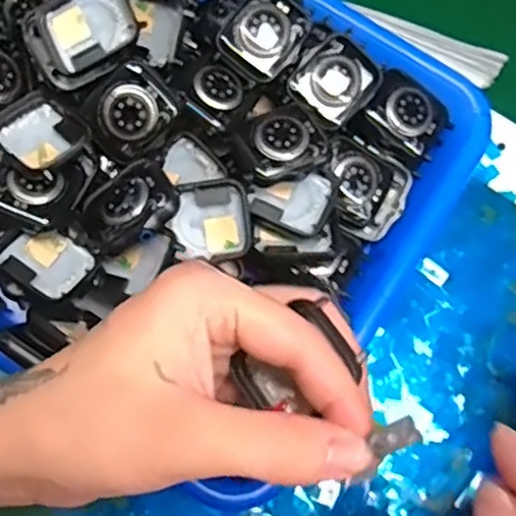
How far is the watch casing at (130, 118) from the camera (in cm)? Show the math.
Opposite edges: (111, 73), (156, 150)
Physical size ≈ 4.2 cm
Apparent size = √((156 − 111)² + (150 − 73)²) = 89 px
Focal length ≈ 660 px
Depth = focal length × physical size / apparent size = 660 × 4.2 / 89 = 31.1 cm
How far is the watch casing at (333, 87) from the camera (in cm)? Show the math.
Opposite edges: (353, 43), (296, 100)
Physical size ≈ 4.0 cm
Apparent size = √((353 − 296)² + (100 − 43)²) = 81 px
Depth = focal length × physical size / apparent size = 660 × 4.0 / 81 = 32.6 cm
